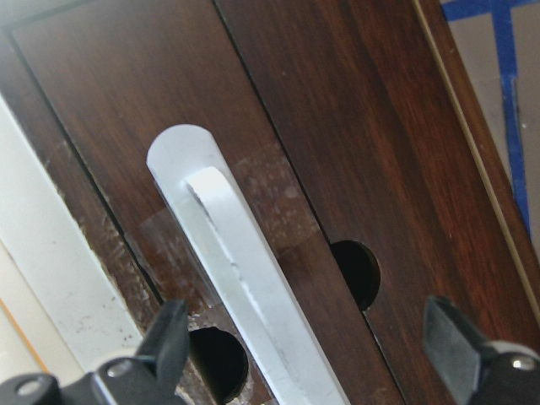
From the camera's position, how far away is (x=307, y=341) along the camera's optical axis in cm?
15.2

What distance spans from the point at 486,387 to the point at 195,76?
150mm

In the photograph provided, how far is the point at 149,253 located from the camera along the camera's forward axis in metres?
0.166

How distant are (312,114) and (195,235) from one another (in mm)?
79

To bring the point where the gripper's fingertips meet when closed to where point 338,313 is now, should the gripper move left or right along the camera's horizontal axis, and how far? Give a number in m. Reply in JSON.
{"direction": "right", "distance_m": 0.019}

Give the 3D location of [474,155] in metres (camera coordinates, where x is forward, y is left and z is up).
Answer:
(0.214, -0.107, 0.025)

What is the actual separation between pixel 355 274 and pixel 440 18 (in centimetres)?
14.0

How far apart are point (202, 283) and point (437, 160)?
0.135 meters

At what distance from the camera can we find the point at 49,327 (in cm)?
16.3

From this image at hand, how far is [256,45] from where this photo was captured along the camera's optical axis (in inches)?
7.03

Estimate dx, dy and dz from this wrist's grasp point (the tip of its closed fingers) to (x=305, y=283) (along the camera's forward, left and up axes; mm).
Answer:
(29, -2, -1)

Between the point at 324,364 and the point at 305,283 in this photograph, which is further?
the point at 305,283

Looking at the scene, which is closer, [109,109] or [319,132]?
[109,109]

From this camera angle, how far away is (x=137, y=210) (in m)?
0.164

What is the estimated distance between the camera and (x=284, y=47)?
0.599 ft

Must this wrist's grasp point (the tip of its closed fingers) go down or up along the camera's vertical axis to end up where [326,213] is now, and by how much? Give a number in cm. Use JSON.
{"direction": "up", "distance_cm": 3.3}

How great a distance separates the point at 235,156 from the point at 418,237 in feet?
0.343

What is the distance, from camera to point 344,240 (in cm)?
19.5

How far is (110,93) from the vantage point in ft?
0.525

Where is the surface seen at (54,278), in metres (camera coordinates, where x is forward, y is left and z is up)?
(0.162, 0.091, -0.032)

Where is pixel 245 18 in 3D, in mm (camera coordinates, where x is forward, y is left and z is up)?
(177, 14, 81)

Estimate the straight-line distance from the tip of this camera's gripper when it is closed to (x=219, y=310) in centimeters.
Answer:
4.1

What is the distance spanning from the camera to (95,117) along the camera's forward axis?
0.159 metres

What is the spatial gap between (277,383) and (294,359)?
35 millimetres

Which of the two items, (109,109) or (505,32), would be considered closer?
(109,109)
